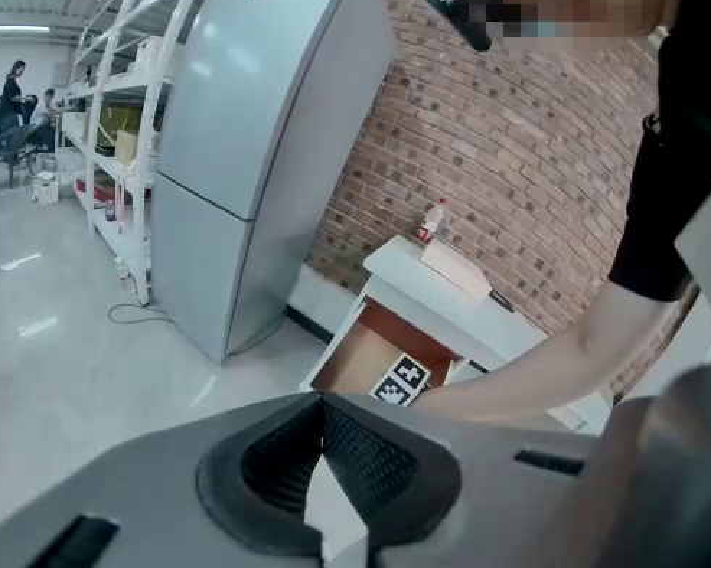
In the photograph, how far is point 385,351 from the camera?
2.096ft

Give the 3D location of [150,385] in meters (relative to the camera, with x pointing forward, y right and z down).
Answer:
(0.574, -0.784, 0.407)

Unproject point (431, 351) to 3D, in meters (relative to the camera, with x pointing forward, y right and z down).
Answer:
(0.615, 0.225, 0.192)

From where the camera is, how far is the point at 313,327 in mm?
1271

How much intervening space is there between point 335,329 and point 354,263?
0.411 meters

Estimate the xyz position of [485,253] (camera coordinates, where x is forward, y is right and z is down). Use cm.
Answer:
(93.2, 58.3, -13.8)

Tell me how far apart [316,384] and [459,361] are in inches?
15.27

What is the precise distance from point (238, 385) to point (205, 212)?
0.723 meters

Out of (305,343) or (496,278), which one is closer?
(496,278)

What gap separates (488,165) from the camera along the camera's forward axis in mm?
811

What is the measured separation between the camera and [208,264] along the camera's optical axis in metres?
0.603

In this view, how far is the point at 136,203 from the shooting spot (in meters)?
0.556

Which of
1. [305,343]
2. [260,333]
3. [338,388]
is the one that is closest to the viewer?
[338,388]

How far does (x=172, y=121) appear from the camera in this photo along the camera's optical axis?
45.7 cm

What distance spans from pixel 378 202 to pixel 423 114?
0.441 m

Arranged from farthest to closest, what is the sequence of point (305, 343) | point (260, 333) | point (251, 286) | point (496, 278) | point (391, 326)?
point (305, 343) > point (260, 333) > point (496, 278) > point (251, 286) > point (391, 326)

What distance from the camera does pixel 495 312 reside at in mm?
724

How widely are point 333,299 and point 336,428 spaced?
1.119 metres

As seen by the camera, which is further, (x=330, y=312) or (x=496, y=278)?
(x=330, y=312)

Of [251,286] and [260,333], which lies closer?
[251,286]

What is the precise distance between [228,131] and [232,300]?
52.5 cm

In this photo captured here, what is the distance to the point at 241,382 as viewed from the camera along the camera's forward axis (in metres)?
0.821

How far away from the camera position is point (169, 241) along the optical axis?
62.5 centimetres
